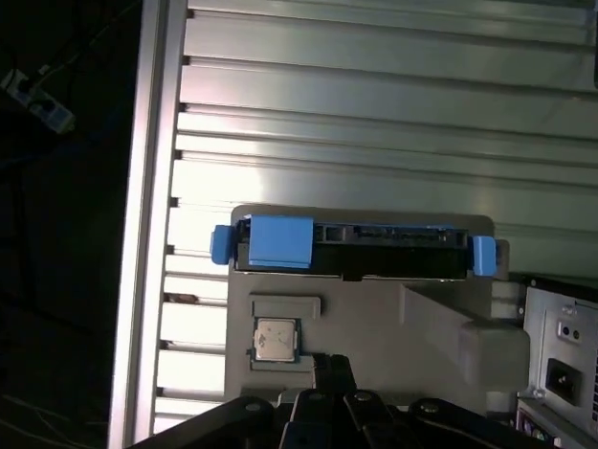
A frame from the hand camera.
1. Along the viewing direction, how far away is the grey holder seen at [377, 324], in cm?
roughly 31.0 centimeters
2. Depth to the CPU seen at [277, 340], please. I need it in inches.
roughly 11.8 inches
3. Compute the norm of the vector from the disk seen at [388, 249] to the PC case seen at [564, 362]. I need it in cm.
roughly 21.8 centimeters
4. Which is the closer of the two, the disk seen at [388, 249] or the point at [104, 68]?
the disk seen at [388, 249]
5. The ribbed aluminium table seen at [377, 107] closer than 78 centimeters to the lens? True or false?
true
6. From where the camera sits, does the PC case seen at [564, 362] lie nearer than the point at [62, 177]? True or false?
true
